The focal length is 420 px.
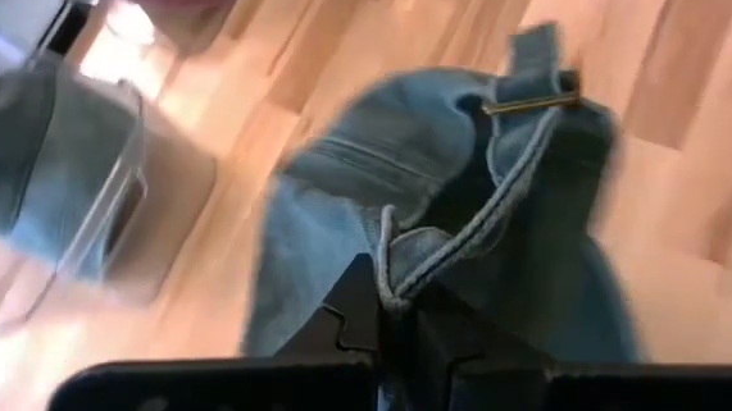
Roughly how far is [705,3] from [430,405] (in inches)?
14.86

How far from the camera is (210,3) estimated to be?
0.388 meters

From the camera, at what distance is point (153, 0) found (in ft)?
1.179

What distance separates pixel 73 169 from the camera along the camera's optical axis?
29.8cm

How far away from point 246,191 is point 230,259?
0.187ft

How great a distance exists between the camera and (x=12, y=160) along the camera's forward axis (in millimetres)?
292

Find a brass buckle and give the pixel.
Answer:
(531, 103)

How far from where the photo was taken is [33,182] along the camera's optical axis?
0.298 meters

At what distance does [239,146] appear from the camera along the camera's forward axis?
353 mm

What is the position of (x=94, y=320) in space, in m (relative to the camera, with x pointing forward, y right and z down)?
(0.341, -0.229, 0.097)

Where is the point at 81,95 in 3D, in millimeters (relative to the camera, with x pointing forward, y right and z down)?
(325, -228, -88)

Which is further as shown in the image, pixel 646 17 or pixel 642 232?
pixel 646 17

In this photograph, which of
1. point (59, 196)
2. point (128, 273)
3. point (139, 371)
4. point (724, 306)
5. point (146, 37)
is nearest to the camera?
point (139, 371)

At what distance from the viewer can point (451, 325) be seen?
0.228 feet

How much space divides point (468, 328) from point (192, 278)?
30.9 cm

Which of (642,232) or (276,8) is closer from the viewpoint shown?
(642,232)

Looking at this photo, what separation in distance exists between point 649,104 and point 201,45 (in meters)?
0.375

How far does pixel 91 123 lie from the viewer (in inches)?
12.27
